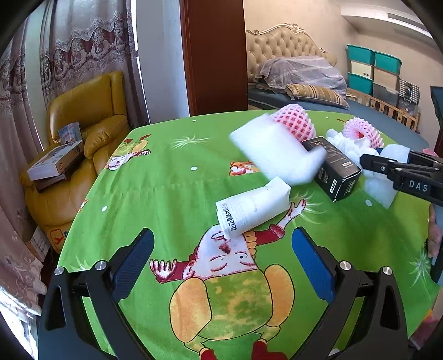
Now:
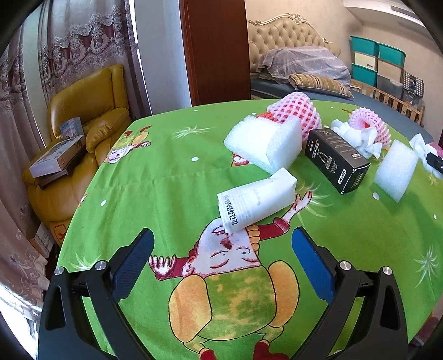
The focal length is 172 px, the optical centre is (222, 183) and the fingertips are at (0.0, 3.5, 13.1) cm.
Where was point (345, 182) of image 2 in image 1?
[336, 191]
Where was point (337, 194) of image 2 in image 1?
[329, 202]
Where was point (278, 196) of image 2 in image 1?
[273, 203]
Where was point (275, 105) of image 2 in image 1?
[271, 116]
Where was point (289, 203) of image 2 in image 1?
[283, 209]
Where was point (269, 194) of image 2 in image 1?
[265, 202]
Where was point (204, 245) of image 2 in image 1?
[203, 249]
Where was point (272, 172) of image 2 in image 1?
[267, 181]
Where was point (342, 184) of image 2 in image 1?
[334, 193]
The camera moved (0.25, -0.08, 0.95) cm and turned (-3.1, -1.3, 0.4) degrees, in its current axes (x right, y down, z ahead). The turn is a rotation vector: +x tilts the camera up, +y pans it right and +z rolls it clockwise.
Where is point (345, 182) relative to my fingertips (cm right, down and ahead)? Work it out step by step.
Match in image 1: (336, 191)
Lens distortion: too large to triangulate
Depth ≈ 15.5 cm
Right of the camera ≈ 13.6 cm
Down from the camera ≈ 0.0 cm
Offset = (right, down, depth) - fingertips = (13.6, 0.0, 15.5) - (0.0, 3.5, 13.1) = (13.6, -3.5, 2.4) cm
Between the fingers? no
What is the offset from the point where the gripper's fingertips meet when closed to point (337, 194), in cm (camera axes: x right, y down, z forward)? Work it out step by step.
Match in image 1: (329, 202)
Lens distortion: too large to triangulate
Depth ≈ 16.7 cm
Right of the camera ≈ 13.3 cm
Down from the camera ≈ 1.3 cm
Offset = (right, down, depth) - fingertips = (13.3, 1.3, 16.7) - (0.0, 3.5, 13.1) = (13.3, -2.2, 3.6) cm
Between the fingers? no
